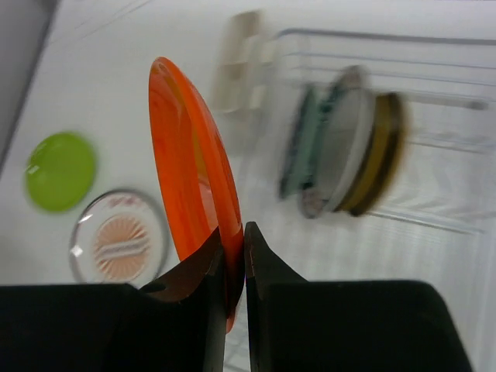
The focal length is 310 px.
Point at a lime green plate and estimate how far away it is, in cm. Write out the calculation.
Location: (60, 170)
Edges: (42, 208), (78, 135)
Span in pixels = √((78 - 42)² + (208 - 135)²) = 81 px
Physical span ≈ 14.8 cm
Distance = focal length · physical span / span in pixels = 310 · 14.8 / 81 = 56.6 cm
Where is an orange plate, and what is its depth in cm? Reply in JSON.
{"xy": [195, 176], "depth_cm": 17.8}
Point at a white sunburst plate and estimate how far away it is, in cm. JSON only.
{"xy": [119, 240], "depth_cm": 49.7}
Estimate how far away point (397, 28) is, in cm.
45.4
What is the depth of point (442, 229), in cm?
39.4
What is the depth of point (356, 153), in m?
0.284
